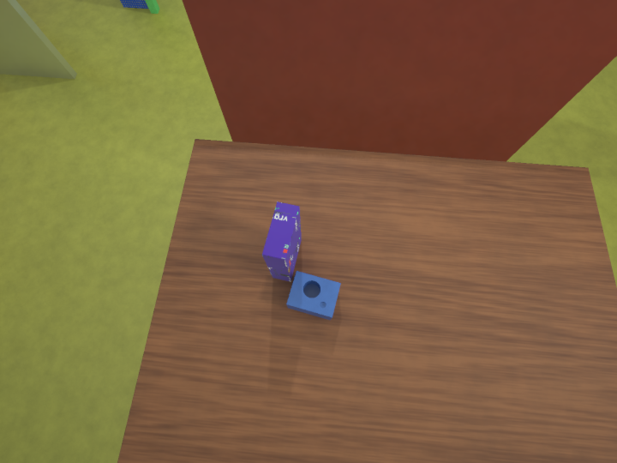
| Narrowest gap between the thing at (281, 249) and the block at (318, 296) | 0.9 cm |
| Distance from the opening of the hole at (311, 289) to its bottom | 3.0 cm |
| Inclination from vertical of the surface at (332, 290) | 90 degrees |
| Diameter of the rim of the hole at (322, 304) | 1.0 cm |
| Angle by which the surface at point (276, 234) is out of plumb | 90 degrees |
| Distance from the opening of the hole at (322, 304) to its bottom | 0.6 cm |
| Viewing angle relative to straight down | 20 degrees |
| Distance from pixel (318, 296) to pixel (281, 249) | 12.9 cm |
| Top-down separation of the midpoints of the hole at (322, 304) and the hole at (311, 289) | 3.1 cm |
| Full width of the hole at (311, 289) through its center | 2.9 cm |
